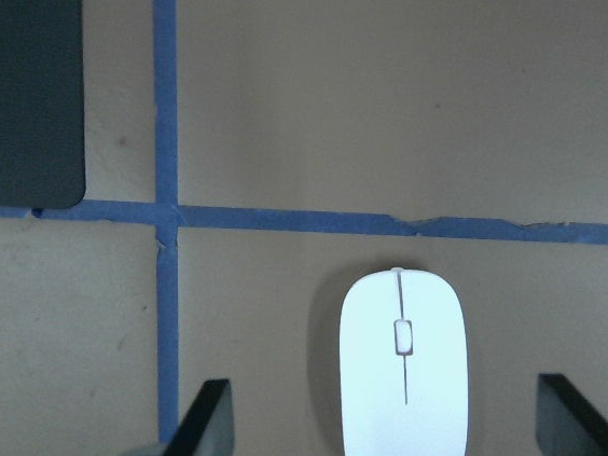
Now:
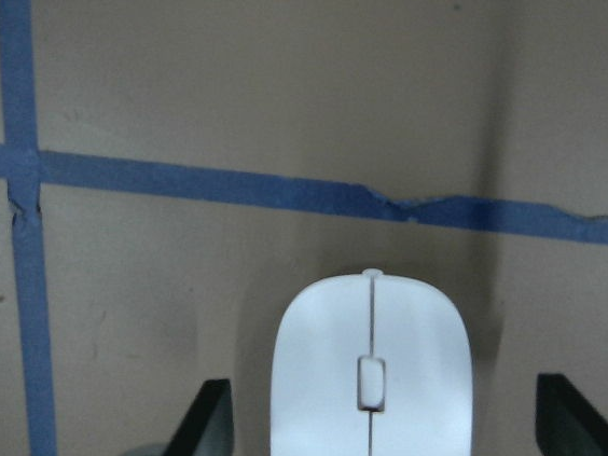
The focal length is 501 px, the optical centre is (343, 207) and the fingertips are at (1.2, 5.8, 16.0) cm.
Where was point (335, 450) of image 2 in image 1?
[383, 383]
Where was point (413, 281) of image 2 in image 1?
[424, 272]
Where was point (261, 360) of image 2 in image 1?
[326, 333]
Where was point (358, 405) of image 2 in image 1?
[396, 351]
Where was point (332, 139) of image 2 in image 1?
[367, 187]
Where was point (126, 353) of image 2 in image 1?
[231, 338]
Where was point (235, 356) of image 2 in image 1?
[308, 333]
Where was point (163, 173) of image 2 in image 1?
[259, 214]
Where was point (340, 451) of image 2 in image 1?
[385, 383]
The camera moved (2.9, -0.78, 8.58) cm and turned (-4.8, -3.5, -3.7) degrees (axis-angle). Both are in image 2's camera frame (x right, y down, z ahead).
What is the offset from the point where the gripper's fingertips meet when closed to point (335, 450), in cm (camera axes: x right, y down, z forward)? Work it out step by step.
Match in image 1: (383, 383)
Lens distortion: small
Without the rotation = (383, 383) rotated by (4.8, 3.5, 3.7) degrees = (403, 341)
Parallax in y = 341 − 450 = -109 px
Pixels from centre = 341 − 207 = 134 px
Depth = (focal length × move down − pixels from centre × move ahead) ÷ parallax = (501 × (-0.78) − 134 × 8.58) ÷ (-109) = (-390.78 − 1149.72) ÷ (-109) = -1540.5 ÷ (-109) = 14.1 cm
Right of the camera = (x − centre x) × depth ÷ focal length = (335 − 343) × 14.1 ÷ 501 = -0.2 cm
Down from the camera = (y − centre y) × depth ÷ focal length = (450 − 207) × 14.1 ÷ 501 = 6.8 cm
From the fingertips = (right, down, depth) − fingertips = (-0.2, 6.8, 14.1) − (1.2, 5.8, 16.0) = (-1.4, 1.0, -1.9) cm
Between the fingers? yes
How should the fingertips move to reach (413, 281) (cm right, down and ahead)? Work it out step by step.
Match in image 1: (424, 272)
Lens distortion: small
Without the rotation = (424, 272) rotated by (4.8, 3.5, 3.7) degrees = (452, 236)
Parallax in y = 236 − 281 = -45 px
Pixels from centre = 236 − 207 = 29 px
Depth = (focal length × move down − pixels from centre × move ahead) ÷ parallax = (501 × (-0.78) − 29 × 8.58) ÷ (-45) = (-390.78 − 248.82) ÷ (-45) = -639.6 ÷ (-45) = 14.2 cm
Right of the camera = (x − centre x) × depth ÷ focal length = (413 − 343) × 14.2 ÷ 501 = 2.0 cm
Down from the camera = (y − centre y) × depth ÷ focal length = (281 − 207) × 14.2 ÷ 501 = 2.1 cm
From the fingertips = (right, down, depth) − fingertips = (2.0, 2.1, 14.2) − (1.2, 5.8, 16.0) = (0.8, -3.7, -1.8) cm
Between the fingers? no
